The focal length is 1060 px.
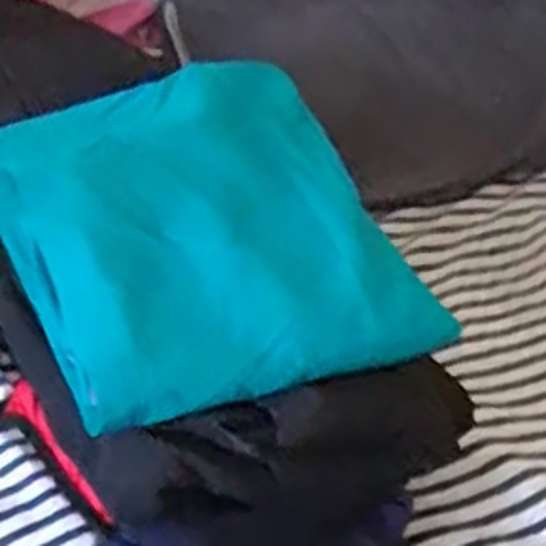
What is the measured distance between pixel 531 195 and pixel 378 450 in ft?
1.62

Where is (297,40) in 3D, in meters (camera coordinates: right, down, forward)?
(0.026, -0.247, 1.122)

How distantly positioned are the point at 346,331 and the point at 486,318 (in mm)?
306

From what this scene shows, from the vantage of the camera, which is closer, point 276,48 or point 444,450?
point 444,450

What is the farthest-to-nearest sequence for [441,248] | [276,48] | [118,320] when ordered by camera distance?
[276,48]
[441,248]
[118,320]

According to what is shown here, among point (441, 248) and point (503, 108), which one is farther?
point (503, 108)

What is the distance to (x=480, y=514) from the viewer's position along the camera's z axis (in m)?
0.77

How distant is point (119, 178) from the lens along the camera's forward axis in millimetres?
703

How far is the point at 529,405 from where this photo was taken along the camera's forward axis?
87.3cm

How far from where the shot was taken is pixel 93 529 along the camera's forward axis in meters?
0.69

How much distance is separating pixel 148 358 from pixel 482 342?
1.292ft

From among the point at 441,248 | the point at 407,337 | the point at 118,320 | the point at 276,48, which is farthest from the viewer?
the point at 276,48

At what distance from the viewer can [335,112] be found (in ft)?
3.63

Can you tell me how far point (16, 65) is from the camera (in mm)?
1020

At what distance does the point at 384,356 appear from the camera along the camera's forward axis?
687mm

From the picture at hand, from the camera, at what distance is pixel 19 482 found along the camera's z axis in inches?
28.57

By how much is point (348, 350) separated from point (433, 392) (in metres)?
0.07

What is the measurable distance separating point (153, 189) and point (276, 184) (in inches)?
3.63

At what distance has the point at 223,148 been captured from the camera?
748mm

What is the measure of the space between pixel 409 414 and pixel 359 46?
1.798ft

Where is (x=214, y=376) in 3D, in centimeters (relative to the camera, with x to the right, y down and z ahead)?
(-3.6, 6.3, 63.9)

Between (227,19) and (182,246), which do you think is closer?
(182,246)

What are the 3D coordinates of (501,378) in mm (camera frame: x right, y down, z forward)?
(188, 87, 894)
